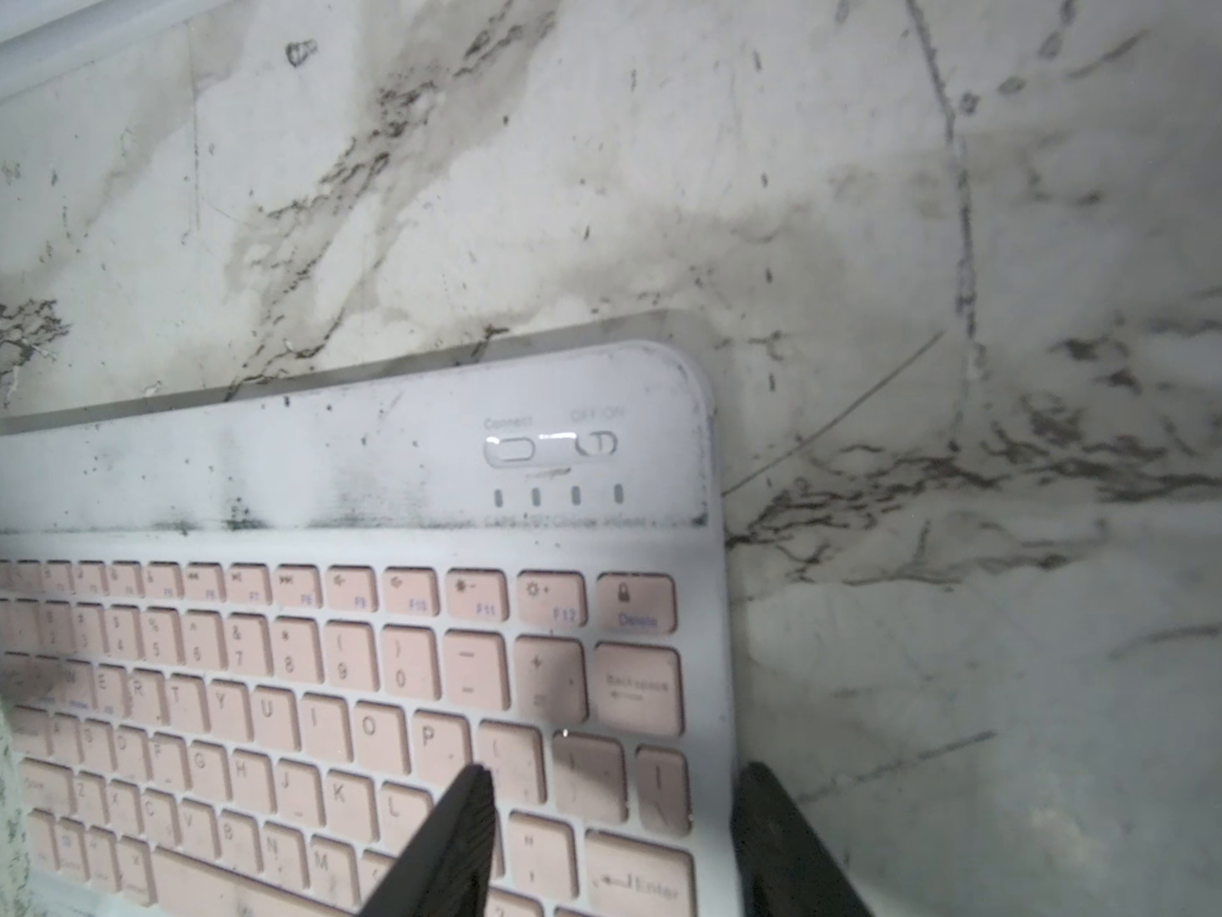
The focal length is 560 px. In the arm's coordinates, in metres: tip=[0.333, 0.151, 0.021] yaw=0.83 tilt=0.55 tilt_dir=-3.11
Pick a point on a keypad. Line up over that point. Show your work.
Keypad: at (320, 676)
Spot straight below the gripper: (624, 795)
Offset right in the picture ≈ -0.073 m
Offset up in the picture ≈ 0.009 m
Picture right, in the arm's axes = (cos(yaw), sin(yaw)) = (cos(0.83), sin(0.83)) = (0.675, 0.738)
Picture up, in the arm's axes = (-sin(yaw), cos(yaw)) = (-0.738, 0.675)
Move = offset right × picture right + offset up × picture up = -0.073 × (0.675, 0.738) + 0.009 × (-0.738, 0.675) = (-0.056, -0.048) m
Goal = tip + move = (0.333, 0.151) + (-0.056, -0.048) = (0.277, 0.103) m
Distance to move = √((-0.056)² + (-0.048)²) = 0.074 m
Lined up already (within 0.02 m)? 0.074 ≥ 0.02, so no
